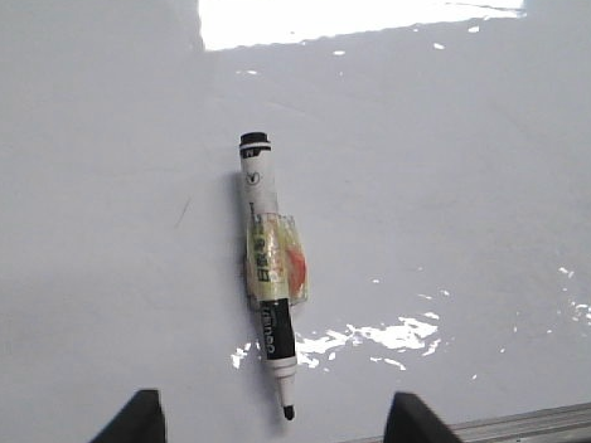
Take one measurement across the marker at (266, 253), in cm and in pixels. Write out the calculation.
True size ≈ 13.8 cm
Opposite edges: (250, 134), (289, 419)
Apparent size = √((289 − 250)² + (419 − 134)²) = 288 px
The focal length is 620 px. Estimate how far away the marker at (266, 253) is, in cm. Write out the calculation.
Depth = focal length × true size / apparent size = 620 × 13.8 / 288 = 29.7 cm
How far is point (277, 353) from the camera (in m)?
0.29
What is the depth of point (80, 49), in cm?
31.3
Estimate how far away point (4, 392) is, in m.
0.29
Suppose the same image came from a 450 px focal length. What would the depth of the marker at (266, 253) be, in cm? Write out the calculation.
Depth = focal length × true size / apparent size = 450 × 13.8 / 288 = 21.6 cm
